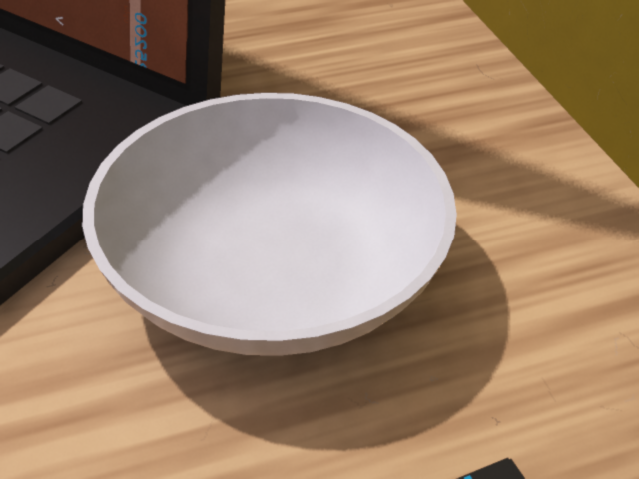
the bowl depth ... 28.4 cm
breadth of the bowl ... 10.2 cm
